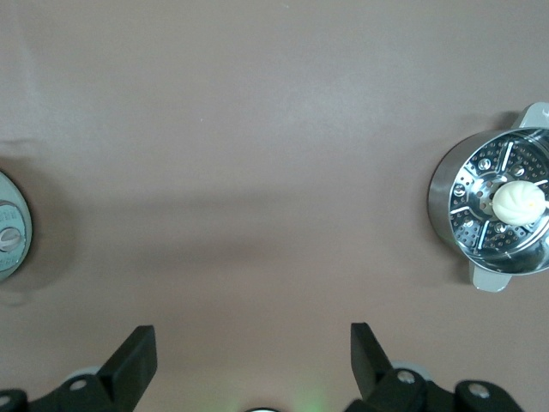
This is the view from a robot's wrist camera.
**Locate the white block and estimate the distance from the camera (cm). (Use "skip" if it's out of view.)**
skip

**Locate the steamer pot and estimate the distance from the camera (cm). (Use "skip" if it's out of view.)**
<442, 202>, 54.5 centimetres

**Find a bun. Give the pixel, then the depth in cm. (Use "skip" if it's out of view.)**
skip

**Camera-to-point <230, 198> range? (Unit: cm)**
61.2 centimetres

